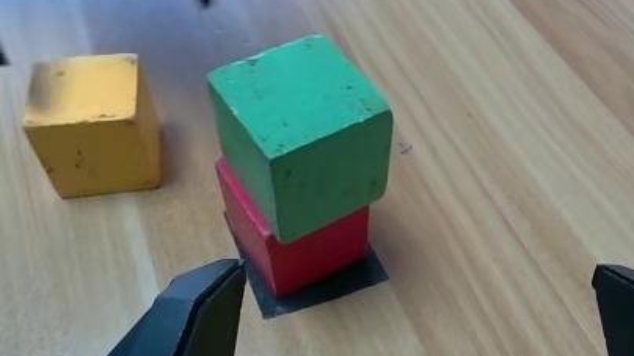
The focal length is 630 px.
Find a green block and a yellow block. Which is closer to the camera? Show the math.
Green block: pixel (305, 121), depth: about 18.1 cm
Yellow block: pixel (91, 127), depth: about 23.2 cm
Compare the depths: 18.1 < 23.2
Answer: green block
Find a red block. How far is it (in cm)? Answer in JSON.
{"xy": [291, 265], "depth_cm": 22.1}
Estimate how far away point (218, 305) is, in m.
0.109
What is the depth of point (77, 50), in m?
0.310
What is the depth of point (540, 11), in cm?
34.3
